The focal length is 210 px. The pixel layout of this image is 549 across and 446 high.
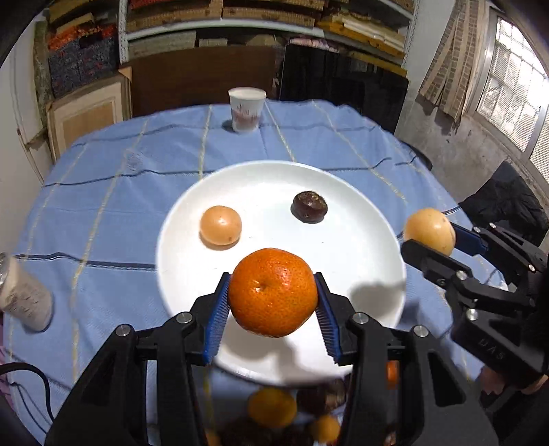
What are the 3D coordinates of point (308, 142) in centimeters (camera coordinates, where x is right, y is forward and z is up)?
(7.7, 40.6, 17.1)

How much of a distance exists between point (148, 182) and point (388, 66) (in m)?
1.639

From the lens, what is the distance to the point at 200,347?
63mm

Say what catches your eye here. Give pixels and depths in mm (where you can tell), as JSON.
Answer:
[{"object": "paper cup", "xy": [246, 108], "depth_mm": 354}, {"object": "can", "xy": [24, 298]}, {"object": "yellow pear-like fruit", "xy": [429, 231], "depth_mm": 110}, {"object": "blue cloth", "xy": [113, 192], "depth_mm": 258}, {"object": "white plate", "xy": [364, 247], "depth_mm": 239}]

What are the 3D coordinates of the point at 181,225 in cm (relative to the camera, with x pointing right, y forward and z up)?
(-9.2, 20.4, 0.1)

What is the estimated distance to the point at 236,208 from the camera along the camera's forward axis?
0.251 meters

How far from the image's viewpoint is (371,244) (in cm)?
23.8

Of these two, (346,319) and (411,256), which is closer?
(346,319)

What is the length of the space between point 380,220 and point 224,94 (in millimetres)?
1147

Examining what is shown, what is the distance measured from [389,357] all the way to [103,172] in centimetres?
44.2

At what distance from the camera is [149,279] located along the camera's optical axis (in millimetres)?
190

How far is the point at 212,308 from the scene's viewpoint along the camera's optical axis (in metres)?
0.085

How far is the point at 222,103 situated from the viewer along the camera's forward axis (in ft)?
3.428

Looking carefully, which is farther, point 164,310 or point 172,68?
point 172,68

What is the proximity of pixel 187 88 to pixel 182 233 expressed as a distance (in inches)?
43.90

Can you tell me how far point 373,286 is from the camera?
20.6 cm

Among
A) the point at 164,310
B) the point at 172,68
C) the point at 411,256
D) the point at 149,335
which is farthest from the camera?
the point at 172,68

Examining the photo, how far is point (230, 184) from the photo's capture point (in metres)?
0.255
